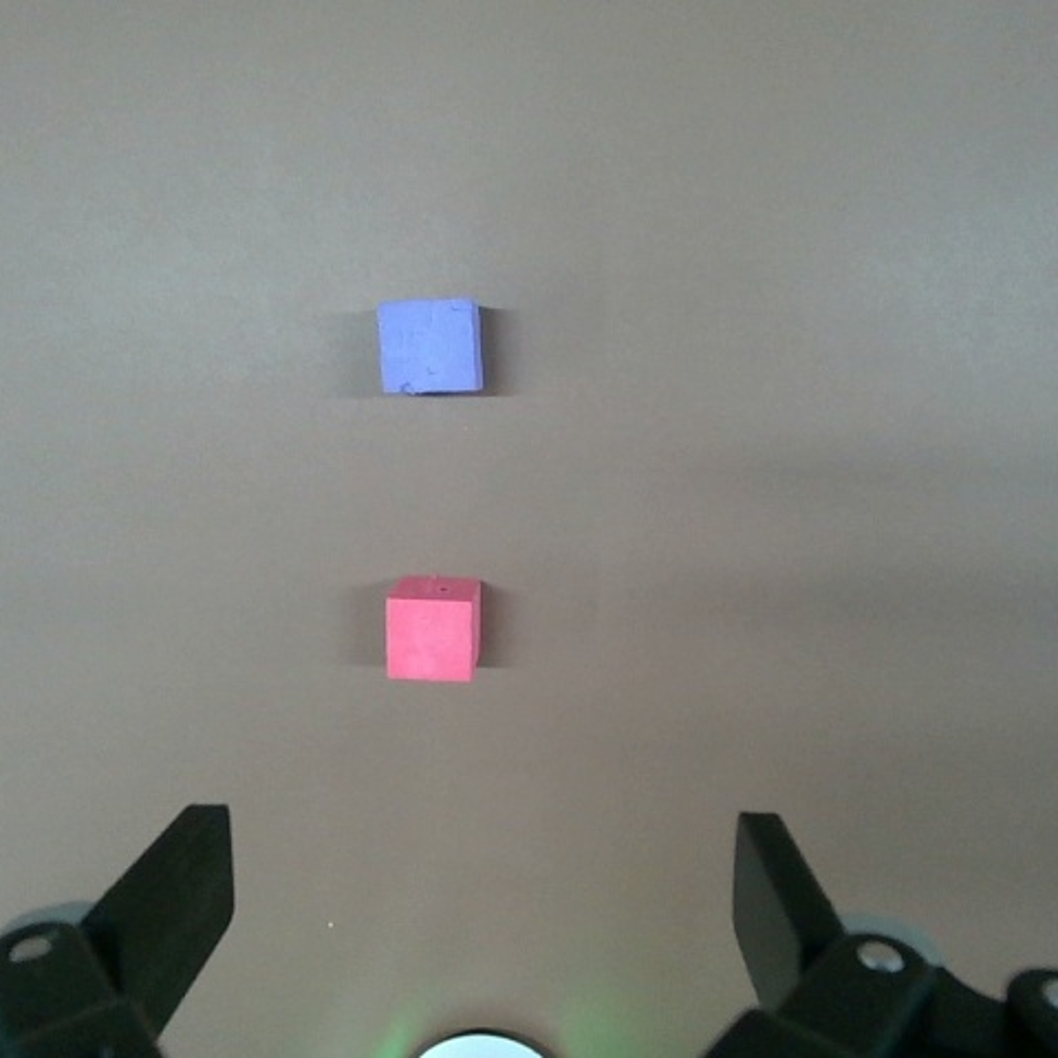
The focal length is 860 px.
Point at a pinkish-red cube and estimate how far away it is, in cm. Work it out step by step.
Pixel: (430, 631)
Edge pixels: (434, 576), (434, 682)
Span in the image = 682 - 576 = 106 px
Actual span: about 7.7 cm
Depth = focal length * actual span / span in the image = 860 * 7.7 / 106 = 62.5 cm
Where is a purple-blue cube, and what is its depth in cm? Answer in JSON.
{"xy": [428, 347], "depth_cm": 55.6}
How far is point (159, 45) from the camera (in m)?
0.578
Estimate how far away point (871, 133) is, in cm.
57.7
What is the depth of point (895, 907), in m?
0.692
